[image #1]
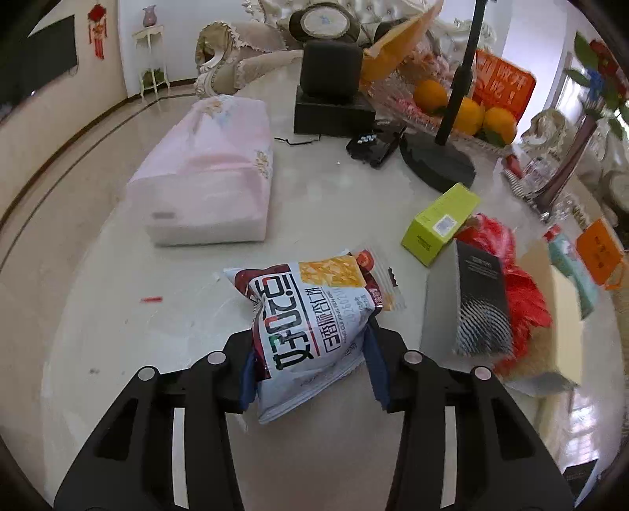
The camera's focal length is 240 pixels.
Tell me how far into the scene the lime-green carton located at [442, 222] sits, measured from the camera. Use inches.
6.1 inches.
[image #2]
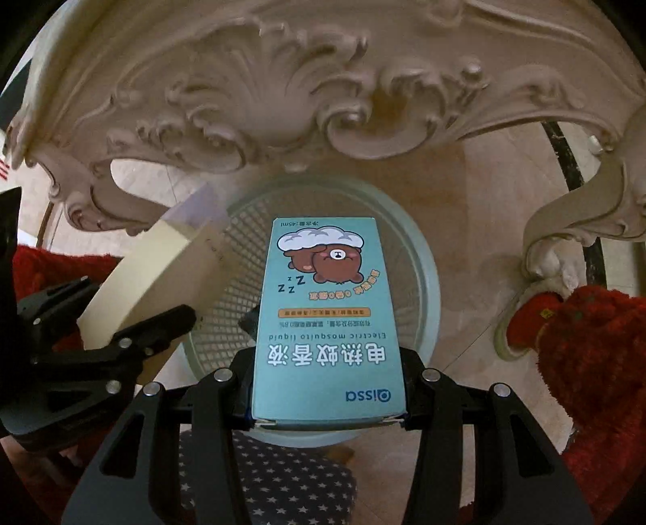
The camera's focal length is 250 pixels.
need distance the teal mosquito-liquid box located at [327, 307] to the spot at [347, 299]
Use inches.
0.3 inches.
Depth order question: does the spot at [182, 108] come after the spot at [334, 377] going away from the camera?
Yes.
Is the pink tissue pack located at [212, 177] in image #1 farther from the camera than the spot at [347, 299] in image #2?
Yes.
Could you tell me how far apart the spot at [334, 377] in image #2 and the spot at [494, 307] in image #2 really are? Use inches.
16.1 inches.
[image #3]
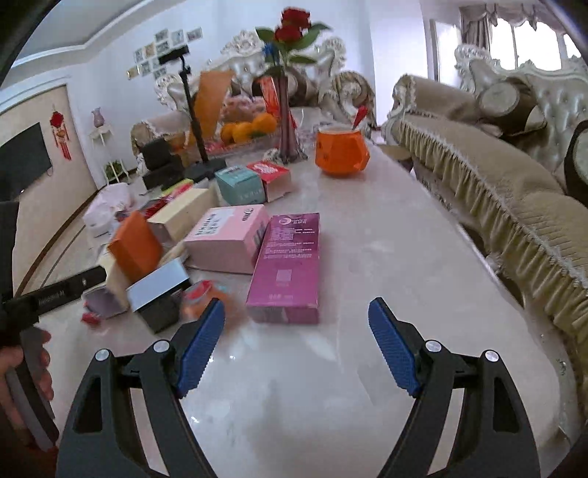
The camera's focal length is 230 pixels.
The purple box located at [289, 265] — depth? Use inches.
7.6 inches.
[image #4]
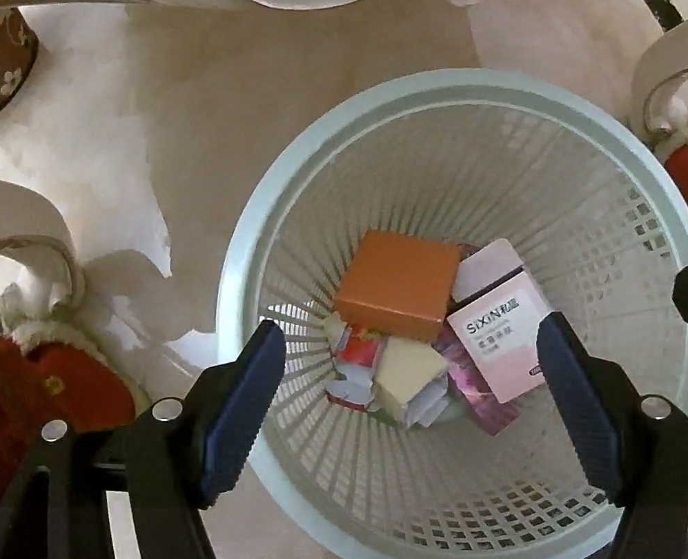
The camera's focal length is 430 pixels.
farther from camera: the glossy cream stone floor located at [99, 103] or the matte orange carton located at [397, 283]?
The glossy cream stone floor.
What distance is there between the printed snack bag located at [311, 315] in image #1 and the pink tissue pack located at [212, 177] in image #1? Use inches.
3.7 inches.
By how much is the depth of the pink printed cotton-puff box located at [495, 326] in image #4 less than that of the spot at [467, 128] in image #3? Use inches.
17.5 inches.
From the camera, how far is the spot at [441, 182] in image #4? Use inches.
10.7 inches.
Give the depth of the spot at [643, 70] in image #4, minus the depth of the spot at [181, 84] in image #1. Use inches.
-69.2 inches.
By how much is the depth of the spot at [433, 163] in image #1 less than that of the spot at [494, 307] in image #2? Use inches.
5.0 inches.
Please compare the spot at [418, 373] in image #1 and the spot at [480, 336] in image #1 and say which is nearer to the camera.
The spot at [418, 373] in image #1.
